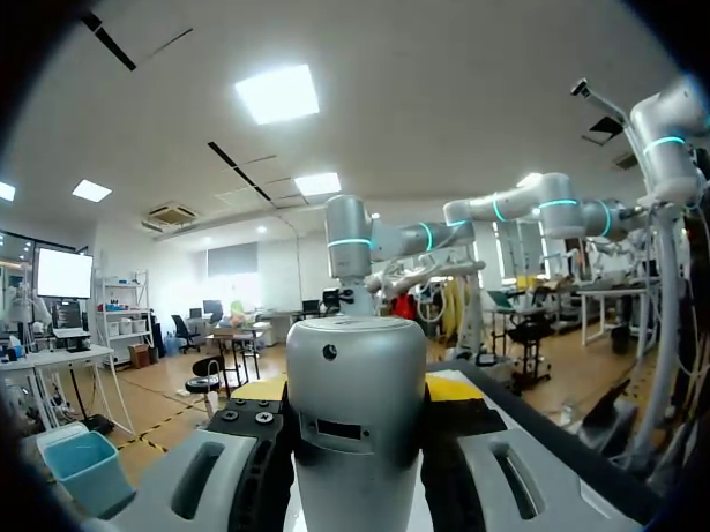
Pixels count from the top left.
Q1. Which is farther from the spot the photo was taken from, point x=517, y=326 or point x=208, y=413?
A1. Point x=517, y=326.

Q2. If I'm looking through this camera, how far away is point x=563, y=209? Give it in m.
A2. 0.46 m.

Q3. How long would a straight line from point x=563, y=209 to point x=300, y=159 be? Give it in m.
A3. 2.77 m.

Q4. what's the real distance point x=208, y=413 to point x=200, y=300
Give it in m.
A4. 4.39 m.

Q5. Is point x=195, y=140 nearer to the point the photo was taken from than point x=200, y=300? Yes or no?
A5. Yes.

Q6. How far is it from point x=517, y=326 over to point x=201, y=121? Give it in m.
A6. 3.60 m.

